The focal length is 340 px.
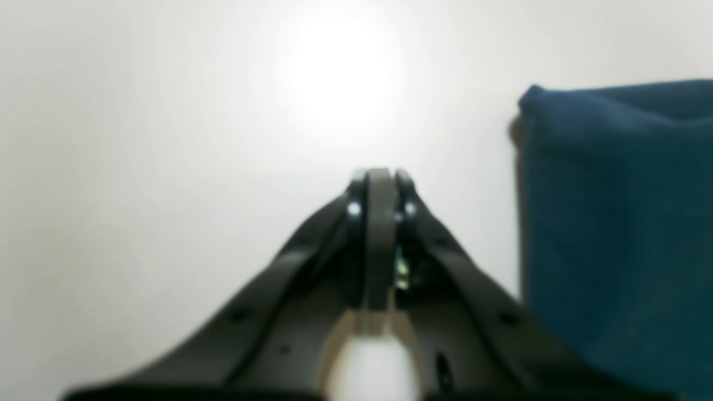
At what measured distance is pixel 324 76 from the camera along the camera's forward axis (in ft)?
0.449

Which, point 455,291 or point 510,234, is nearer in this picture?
point 455,291

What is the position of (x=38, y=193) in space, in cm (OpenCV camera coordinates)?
(-12.2, -0.3, 13.4)

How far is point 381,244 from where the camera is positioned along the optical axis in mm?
94

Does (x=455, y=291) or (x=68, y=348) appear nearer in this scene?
(x=455, y=291)

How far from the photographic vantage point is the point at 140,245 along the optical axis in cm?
13.0

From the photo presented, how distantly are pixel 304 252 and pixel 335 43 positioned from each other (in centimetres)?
9.5

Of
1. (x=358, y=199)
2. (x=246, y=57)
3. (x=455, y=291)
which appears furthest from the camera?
(x=246, y=57)

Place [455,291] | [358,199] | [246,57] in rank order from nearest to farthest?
[455,291] < [358,199] < [246,57]

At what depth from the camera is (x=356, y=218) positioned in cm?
9.7

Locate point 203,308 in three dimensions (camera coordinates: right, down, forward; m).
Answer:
(-0.056, 0.040, 0.126)

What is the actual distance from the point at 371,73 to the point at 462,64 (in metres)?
0.038

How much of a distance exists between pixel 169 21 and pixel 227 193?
0.241 ft

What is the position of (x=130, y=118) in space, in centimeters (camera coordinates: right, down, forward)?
(-8.8, -3.2, 13.6)

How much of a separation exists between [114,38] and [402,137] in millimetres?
121

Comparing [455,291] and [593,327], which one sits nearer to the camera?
[455,291]

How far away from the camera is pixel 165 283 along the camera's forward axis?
5.02 inches

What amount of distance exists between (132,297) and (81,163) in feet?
0.184

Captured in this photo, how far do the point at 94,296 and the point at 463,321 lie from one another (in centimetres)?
13.5

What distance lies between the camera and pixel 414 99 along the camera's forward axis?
0.137 m

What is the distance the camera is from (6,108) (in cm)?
13.7

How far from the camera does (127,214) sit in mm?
132

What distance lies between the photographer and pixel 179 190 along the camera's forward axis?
5.19 inches
